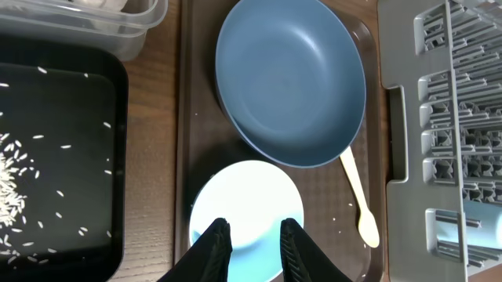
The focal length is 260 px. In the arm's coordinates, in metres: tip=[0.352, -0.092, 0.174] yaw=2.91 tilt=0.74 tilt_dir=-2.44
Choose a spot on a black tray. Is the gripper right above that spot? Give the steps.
Black tray: at (58, 103)
Where the gripper would land: (165, 192)
Offset right in the picture: about -0.094 m
Offset up in the picture: about 0.080 m
Picture right, in the arm's axes = (cos(yaw), sin(yaw)) = (cos(2.91), sin(2.91)) = (-0.973, 0.230)
Picture up, in the arm's axes = (-sin(yaw), cos(yaw)) = (-0.230, -0.973)
Move = offset right * picture right + offset up * picture up = -0.094 * (-0.973, 0.230) + 0.080 * (-0.230, -0.973) = (0.073, -0.099) m
Goal = tip + move = (0.352, -0.092) + (0.073, -0.099) = (0.425, -0.191) m
Length of the move = sqrt(0.073^2 + (-0.099)^2) = 0.123 m
Lined up (within 0.02 m)? 0.123 >= 0.02, so no
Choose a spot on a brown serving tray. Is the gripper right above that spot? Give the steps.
Brown serving tray: at (213, 148)
Where the gripper would land: (165, 192)
Offset right in the picture: about 0.047 m
Offset up in the picture: about 0.047 m
Picture right, in the arm's axes = (cos(yaw), sin(yaw)) = (cos(2.91), sin(2.91)) = (-0.973, 0.230)
Picture up, in the arm's axes = (-sin(yaw), cos(yaw)) = (-0.230, -0.973)
Move = offset right * picture right + offset up * picture up = 0.047 * (-0.973, 0.230) + 0.047 * (-0.230, -0.973) = (-0.057, -0.035) m
Goal = tip + move = (0.352, -0.092) + (-0.057, -0.035) = (0.295, -0.127) m
Length of the move = sqrt((-0.057)^2 + (-0.035)^2) = 0.067 m
Lined up (within 0.02 m)? 0.067 >= 0.02, so no
